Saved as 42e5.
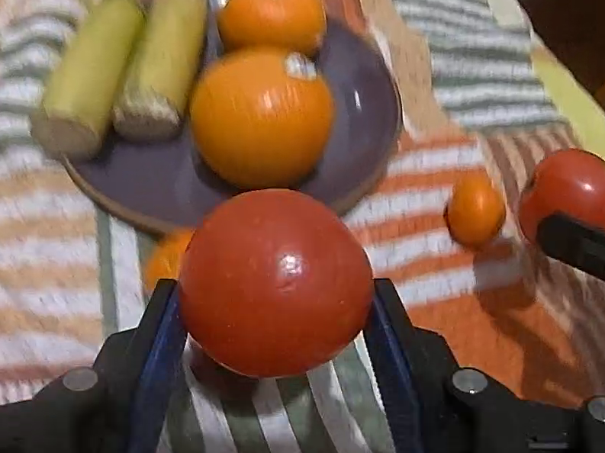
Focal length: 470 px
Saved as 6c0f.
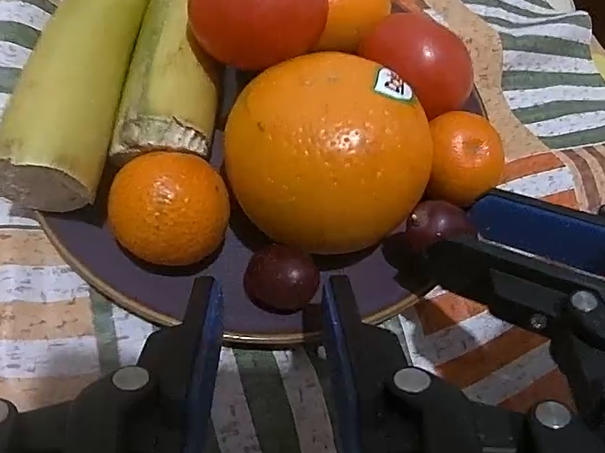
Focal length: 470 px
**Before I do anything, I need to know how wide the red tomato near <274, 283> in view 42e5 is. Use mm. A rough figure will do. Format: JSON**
{"result_mm": 44}

